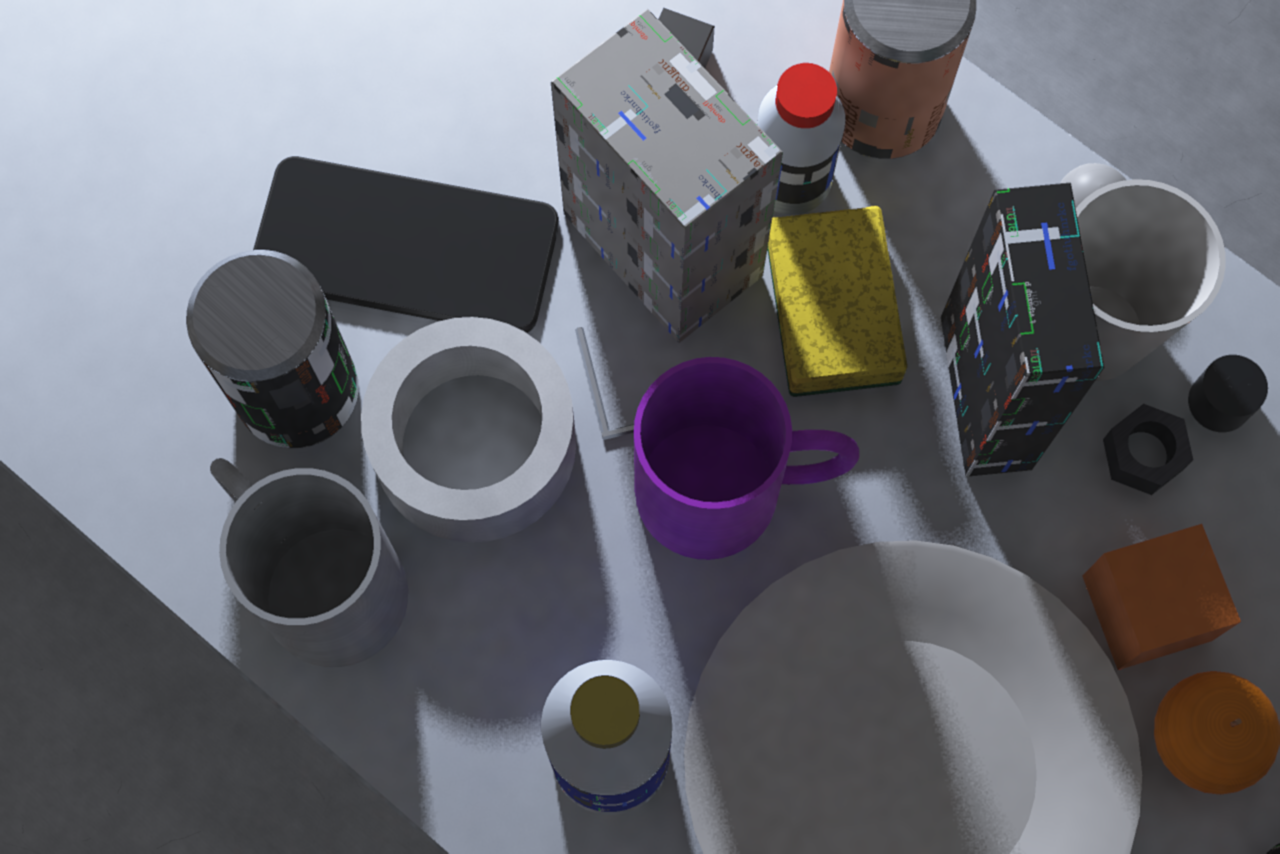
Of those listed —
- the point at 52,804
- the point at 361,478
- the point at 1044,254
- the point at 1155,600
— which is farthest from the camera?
the point at 52,804

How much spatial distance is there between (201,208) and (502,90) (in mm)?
178

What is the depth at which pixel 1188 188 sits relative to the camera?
6.030ft

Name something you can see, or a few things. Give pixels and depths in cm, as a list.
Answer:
- cube [1160,596]: 96.0 cm
- mug [720,456]: 103.0 cm

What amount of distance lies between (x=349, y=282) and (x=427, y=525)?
0.144 meters

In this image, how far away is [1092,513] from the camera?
102.5 centimetres

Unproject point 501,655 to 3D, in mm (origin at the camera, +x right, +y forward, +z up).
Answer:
(-71, 1004, -116)

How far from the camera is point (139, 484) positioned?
3.381ft

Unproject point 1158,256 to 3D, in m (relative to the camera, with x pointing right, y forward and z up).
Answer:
(0.265, 1.005, 0.087)

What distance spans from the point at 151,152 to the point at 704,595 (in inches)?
15.41

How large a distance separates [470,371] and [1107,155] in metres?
0.990

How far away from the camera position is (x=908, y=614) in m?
1.001

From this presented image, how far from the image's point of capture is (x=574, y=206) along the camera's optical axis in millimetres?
1042

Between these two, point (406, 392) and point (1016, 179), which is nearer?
point (406, 392)

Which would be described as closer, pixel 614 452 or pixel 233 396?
pixel 233 396

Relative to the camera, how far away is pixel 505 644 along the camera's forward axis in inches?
39.61

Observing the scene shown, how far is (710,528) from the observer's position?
3.129 feet

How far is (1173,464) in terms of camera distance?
101.2 cm
